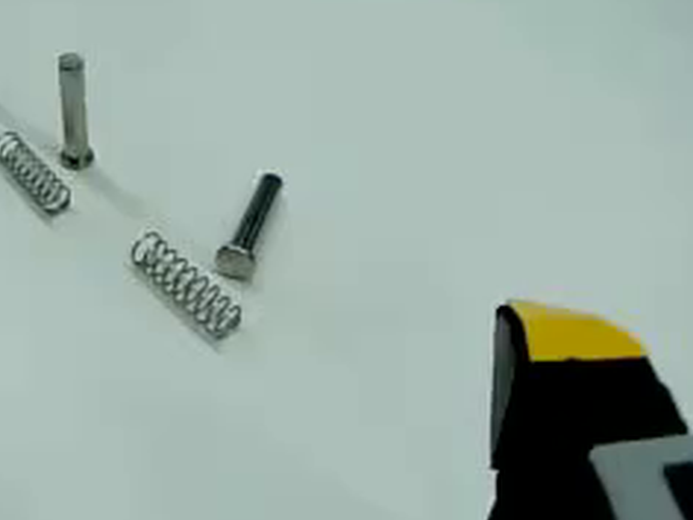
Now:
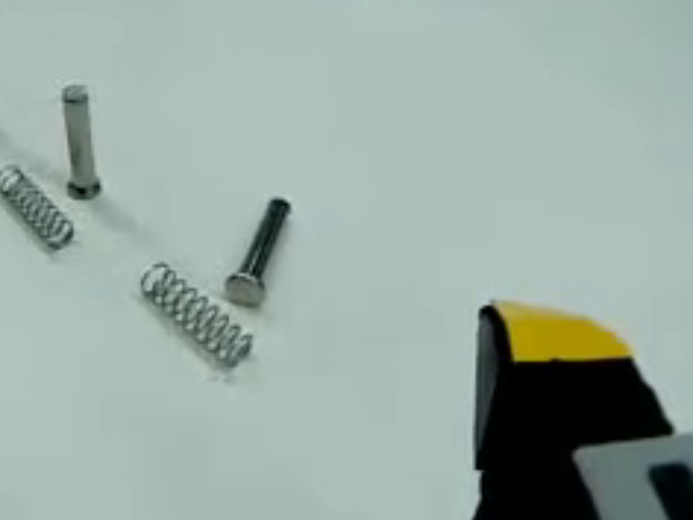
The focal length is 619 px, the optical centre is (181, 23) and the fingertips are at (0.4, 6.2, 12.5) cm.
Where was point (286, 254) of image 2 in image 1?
[277, 228]
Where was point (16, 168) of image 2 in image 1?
[14, 135]
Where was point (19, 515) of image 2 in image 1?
[5, 493]
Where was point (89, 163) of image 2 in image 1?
[82, 133]
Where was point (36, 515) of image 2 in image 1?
[22, 493]
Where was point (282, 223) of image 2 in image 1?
[274, 197]
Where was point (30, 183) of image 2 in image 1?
[28, 150]
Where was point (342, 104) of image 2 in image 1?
[336, 84]
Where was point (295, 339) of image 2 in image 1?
[286, 312]
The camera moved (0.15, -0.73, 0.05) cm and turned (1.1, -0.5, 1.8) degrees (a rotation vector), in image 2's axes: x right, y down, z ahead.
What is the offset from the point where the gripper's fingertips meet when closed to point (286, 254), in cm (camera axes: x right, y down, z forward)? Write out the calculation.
Match in image 1: (277, 228)
Lens distortion: too large to triangulate
Estimated depth ≈ 25.9 cm
Right of the camera ≈ 4.7 cm
Down from the camera ≈ 10.2 cm
Offset = (right, down, depth) - fingertips = (4.7, 10.2, 25.9) - (0.4, 6.2, 12.5) = (4.3, 4.0, 13.4) cm
Is that point where the fingertips would close? no
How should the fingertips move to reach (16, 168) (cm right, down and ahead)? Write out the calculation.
Match in image 1: (14, 135)
Lens distortion: too large to triangulate
Estimated depth ≈ 28.8 cm
Right of the camera ≈ -8.0 cm
Down from the camera ≈ 7.1 cm
Offset = (right, down, depth) - fingertips = (-8.0, 7.1, 28.8) - (0.4, 6.2, 12.5) = (-8.4, 0.9, 16.3) cm
Is that point where the fingertips would close? no
